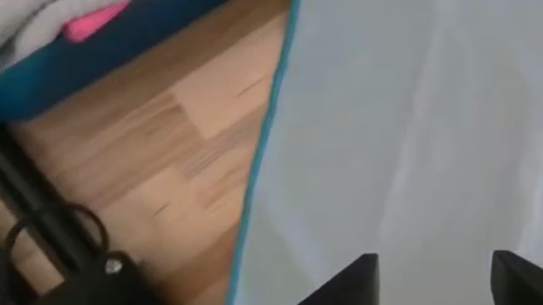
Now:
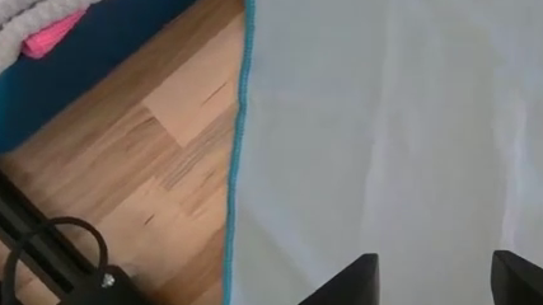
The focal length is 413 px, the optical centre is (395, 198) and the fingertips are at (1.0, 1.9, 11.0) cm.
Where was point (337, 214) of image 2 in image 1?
[352, 223]
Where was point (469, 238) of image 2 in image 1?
[478, 264]
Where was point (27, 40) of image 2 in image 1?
[69, 22]
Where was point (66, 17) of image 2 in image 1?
[113, 4]
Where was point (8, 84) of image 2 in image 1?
[41, 62]
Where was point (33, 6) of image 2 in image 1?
out of view
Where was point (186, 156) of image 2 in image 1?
[209, 149]
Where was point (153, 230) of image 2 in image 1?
[165, 219]
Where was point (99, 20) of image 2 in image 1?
[143, 7]
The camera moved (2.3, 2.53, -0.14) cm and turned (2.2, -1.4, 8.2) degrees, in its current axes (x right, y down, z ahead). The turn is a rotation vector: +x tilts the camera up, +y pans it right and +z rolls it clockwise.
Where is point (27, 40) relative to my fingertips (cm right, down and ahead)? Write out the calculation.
Same point in image 1: (69, 22)
Lens distortion: small
Corrected for the turn = (69, 22) rotated by (-2.2, 1.4, -8.2) degrees = (69, 89)
Parallax in y = 89 − 40 = 49 px
Pixels from centre = 89 − 198 = -109 px
Depth = (focal length × move down − pixels from centre × move ahead) / parallax = (413 × 2.53 − (-109) × (-0.14)) / 49 = (1044.89 − 15.26) / 49 = 1029.63 / 49 = 21.0 cm
Right of the camera ≈ -19.0 cm
Down from the camera ≈ -8.2 cm
From the fingertips = (right, down, depth) − fingertips = (-19.0, -8.2, 21.0) − (1.0, 1.9, 11.0) = (-20.0, -10.1, 10.0) cm
Is that point where the fingertips would close? no
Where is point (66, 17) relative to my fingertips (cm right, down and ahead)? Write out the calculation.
Same point in image 1: (113, 4)
Lens distortion: small
Corrected for the turn = (113, 4) rotated by (-2.2, 1.4, -8.2) degrees = (109, 66)
Parallax in y = 66 − 17 = 49 px
Pixels from centre = 66 − 198 = -132 px
Depth = (focal length × move down − pixels from centre × move ahead) / parallax = (413 × 2.53 − (-132) × (-0.14)) / 49 = (1044.89 − 18.48) / 49 = 1026.41 / 49 = 20.9 cm
Right of the camera ≈ -16.9 cm
Down from the camera ≈ -9.3 cm
From the fingertips = (right, down, depth) − fingertips = (-16.9, -9.3, 20.9) − (1.0, 1.9, 11.0) = (-17.9, -11.2, 9.9) cm
Is that point where the fingertips would close? no
